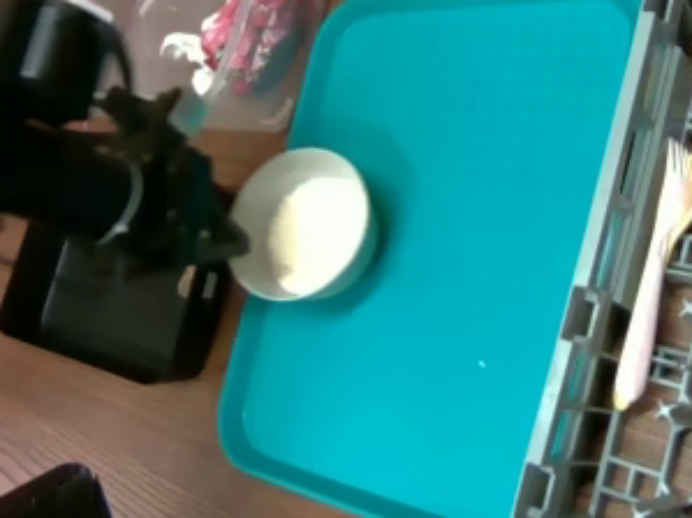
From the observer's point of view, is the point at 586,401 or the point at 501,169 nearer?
the point at 586,401

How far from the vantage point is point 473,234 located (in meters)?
0.545

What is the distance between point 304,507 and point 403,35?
389 mm

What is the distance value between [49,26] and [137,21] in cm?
45.6

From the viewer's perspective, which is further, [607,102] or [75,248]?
[75,248]

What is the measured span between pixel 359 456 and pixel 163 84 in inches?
18.18

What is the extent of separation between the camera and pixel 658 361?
16.81 inches

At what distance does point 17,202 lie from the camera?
0.452m

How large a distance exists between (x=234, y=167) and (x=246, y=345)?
177mm

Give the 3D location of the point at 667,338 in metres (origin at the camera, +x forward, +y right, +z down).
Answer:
(0.436, 0.196, 0.049)

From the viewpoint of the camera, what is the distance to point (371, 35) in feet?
2.150

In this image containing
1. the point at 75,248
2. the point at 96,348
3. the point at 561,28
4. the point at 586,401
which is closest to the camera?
the point at 586,401

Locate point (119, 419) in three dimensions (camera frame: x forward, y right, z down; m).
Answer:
(0.736, -0.205, 0.148)

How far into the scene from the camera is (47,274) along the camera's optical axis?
0.847 metres

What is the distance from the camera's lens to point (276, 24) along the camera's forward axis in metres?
0.671

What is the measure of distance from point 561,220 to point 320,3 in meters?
0.331

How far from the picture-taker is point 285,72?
27.39 inches

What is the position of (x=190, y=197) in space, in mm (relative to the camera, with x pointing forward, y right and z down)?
(513, -99, -41)

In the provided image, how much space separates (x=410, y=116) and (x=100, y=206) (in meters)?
0.250

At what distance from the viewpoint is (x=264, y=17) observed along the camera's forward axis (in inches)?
26.14

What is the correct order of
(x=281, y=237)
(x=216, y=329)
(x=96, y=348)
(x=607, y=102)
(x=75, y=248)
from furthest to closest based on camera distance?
(x=75, y=248) → (x=96, y=348) → (x=216, y=329) → (x=281, y=237) → (x=607, y=102)

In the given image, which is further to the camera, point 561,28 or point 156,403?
point 156,403

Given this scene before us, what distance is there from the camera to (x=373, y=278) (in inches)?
23.32
